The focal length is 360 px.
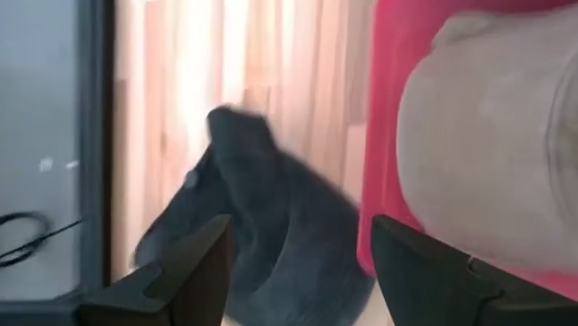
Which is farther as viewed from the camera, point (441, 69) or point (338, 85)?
point (338, 85)

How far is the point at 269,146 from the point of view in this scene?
1.010 feet

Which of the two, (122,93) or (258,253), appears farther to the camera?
(122,93)

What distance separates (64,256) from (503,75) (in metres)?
0.49

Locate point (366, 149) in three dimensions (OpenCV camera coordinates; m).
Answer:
(0.058, -0.010, 0.269)

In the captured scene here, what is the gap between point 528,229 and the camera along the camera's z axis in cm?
20.6

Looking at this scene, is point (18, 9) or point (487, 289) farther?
point (18, 9)

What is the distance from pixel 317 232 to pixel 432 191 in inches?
3.63

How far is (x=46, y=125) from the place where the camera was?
43.3 centimetres

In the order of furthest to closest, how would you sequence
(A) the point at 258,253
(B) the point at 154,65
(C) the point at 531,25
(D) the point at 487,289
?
(B) the point at 154,65 → (A) the point at 258,253 → (C) the point at 531,25 → (D) the point at 487,289

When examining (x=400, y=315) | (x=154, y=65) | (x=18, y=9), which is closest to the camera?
(x=400, y=315)

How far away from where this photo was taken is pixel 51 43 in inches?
16.88

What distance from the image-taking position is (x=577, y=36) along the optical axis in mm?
200

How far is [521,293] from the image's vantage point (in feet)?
0.20

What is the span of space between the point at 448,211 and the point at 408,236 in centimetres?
16.3

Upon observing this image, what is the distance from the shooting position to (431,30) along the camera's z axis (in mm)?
265

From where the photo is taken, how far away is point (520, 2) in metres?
0.24

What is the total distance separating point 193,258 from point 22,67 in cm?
51.9

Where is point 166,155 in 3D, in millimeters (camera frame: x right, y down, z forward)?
(-132, -8, 374)

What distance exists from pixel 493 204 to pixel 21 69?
0.55 metres

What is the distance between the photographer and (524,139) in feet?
0.65

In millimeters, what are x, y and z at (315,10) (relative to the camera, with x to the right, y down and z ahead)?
(23, -133, 314)

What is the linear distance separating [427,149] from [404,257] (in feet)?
0.54
